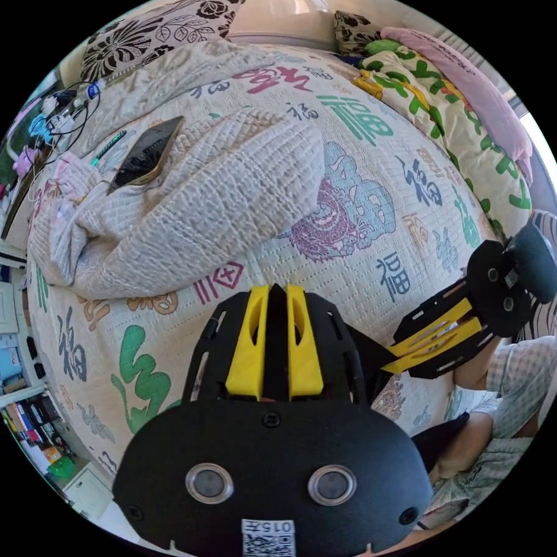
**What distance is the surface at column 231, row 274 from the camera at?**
157 millimetres

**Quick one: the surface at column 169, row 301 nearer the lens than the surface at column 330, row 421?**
no

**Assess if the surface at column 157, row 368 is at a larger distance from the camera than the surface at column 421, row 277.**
no

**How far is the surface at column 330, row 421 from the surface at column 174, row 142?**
295 millimetres

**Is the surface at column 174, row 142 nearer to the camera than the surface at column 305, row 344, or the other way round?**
the surface at column 305, row 344

